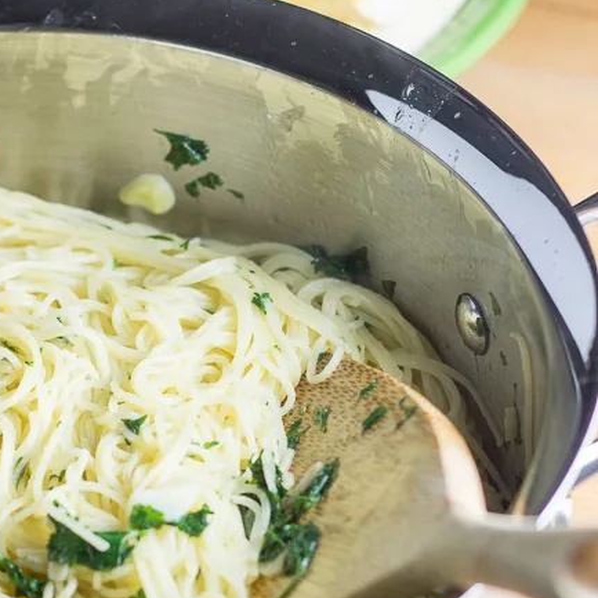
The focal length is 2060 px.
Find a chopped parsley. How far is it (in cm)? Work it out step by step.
Pixel: (290, 515)
Edges: (285, 572), (323, 463)
Span in the image = sqrt((323 - 285)**2 + (572 - 463)**2) = 115 px
Physical span ~ 3.1 cm
Depth = focal length * physical span / span in the image = 2060 * 3.1 / 115 = 55.5 cm
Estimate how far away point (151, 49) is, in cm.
61.8
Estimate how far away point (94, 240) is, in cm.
65.1
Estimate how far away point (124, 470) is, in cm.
57.1
